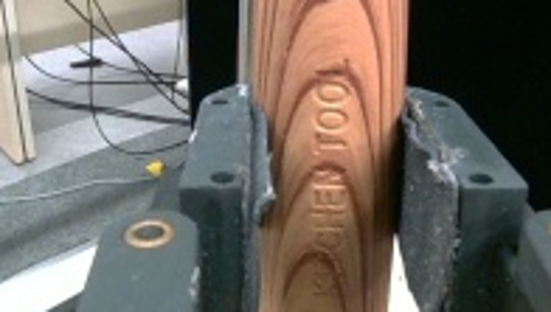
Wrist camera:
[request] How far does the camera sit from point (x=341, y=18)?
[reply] 9.1 cm from the camera.
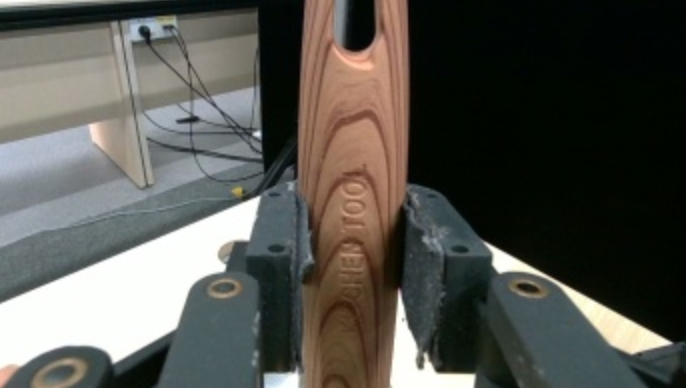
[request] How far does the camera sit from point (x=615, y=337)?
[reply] 46.6 cm from the camera.
